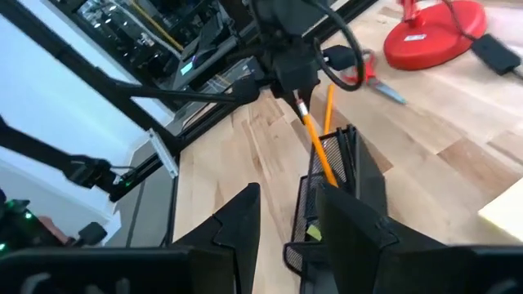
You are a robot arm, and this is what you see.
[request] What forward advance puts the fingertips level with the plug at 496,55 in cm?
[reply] 26.5 cm
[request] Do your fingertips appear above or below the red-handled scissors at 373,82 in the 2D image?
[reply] below
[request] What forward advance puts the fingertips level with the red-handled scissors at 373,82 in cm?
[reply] 39.3 cm
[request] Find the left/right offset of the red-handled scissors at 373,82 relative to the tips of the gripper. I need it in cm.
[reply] 18.0 cm to the right
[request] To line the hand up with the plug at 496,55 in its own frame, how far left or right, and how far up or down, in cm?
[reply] 28.6 cm to the right, 4.7 cm up
